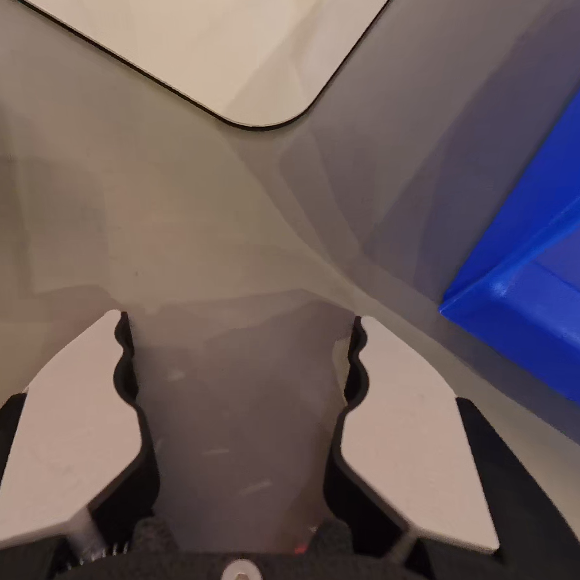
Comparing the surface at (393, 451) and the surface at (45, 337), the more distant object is the surface at (45, 337).
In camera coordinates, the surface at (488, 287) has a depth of 105 mm.
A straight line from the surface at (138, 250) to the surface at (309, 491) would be 118 mm long.
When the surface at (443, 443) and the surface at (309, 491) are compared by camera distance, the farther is the surface at (309, 491).
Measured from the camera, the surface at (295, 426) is 133 mm away.
